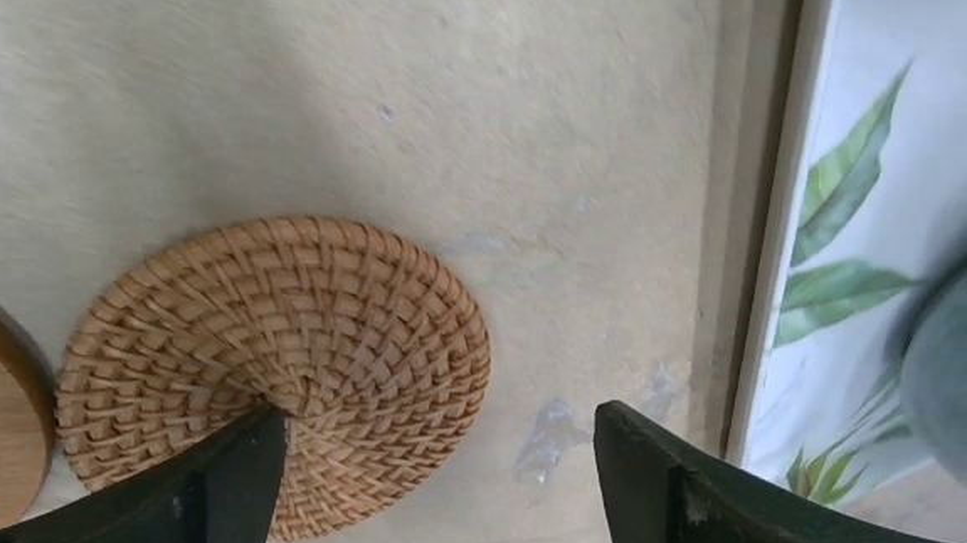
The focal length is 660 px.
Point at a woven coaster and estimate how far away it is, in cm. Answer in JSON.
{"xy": [330, 321], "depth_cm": 14.2}
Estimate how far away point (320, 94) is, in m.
0.118
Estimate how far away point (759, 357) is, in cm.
18.5
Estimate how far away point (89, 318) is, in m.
0.127
